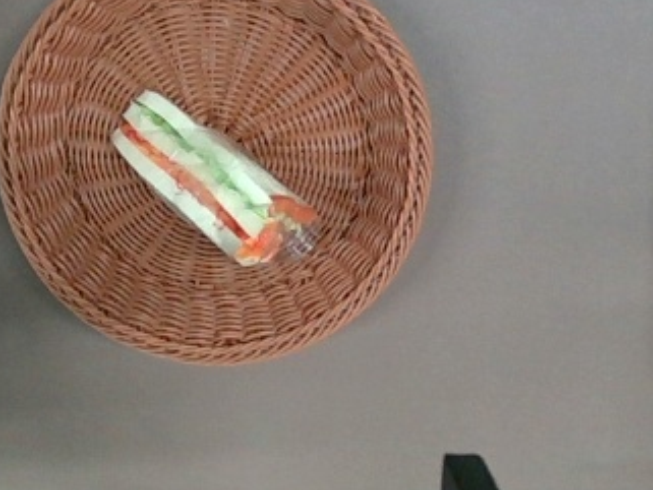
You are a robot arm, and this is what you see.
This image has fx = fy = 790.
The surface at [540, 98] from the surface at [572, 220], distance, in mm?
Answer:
~98 millimetres
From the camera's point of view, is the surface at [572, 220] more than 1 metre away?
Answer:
no
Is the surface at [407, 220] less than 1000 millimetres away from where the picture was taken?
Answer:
yes
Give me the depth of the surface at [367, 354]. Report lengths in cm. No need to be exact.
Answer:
~64 centimetres
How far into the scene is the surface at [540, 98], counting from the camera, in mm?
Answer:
~578 millimetres
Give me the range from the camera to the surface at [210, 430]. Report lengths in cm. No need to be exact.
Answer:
~65 centimetres
